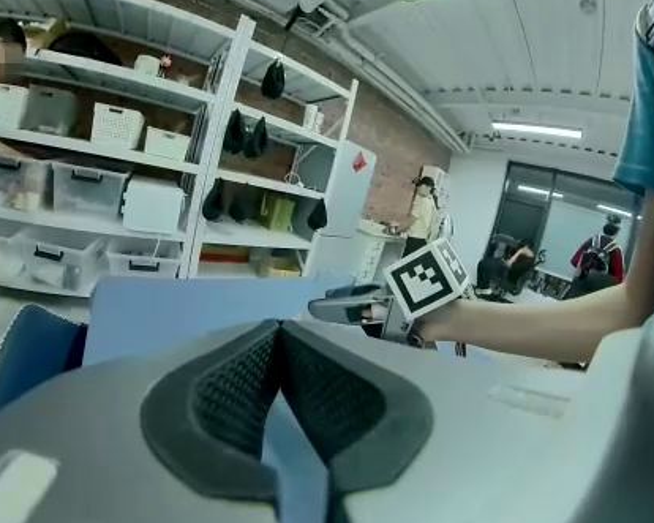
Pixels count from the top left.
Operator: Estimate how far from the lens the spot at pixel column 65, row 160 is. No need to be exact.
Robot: 2 ft
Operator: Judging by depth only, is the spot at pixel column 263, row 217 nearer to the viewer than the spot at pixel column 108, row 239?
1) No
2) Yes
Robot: 1
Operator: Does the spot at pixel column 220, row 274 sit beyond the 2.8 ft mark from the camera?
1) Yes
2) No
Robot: 1
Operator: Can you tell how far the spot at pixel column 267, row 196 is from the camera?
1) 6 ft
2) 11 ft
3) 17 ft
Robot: 1
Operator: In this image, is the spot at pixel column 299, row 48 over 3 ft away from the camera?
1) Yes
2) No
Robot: 1
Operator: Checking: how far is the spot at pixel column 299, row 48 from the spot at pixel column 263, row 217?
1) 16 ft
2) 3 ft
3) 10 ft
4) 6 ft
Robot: 4
